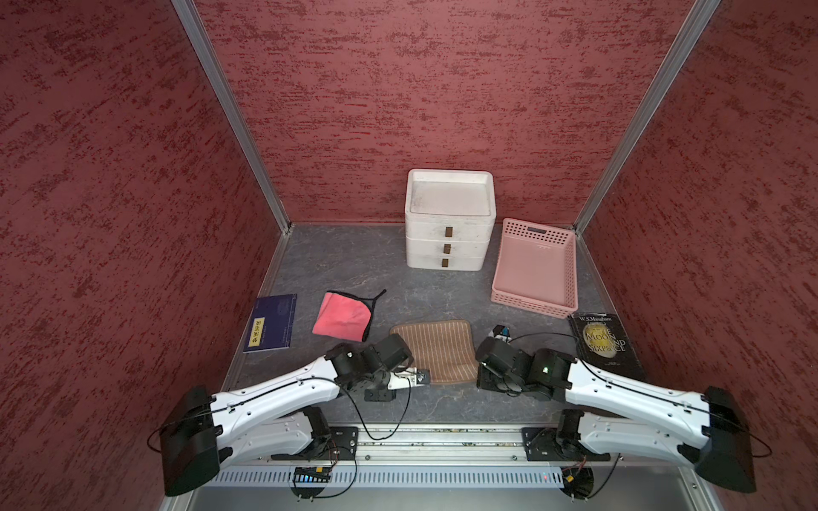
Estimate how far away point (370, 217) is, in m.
1.25
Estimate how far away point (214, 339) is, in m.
0.85
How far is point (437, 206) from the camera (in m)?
0.94
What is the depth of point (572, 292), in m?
0.97
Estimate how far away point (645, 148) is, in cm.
92.6
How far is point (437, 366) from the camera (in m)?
0.87
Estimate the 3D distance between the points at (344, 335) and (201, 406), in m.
0.50
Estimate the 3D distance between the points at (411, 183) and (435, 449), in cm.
74.2
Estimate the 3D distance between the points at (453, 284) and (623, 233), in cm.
58.2
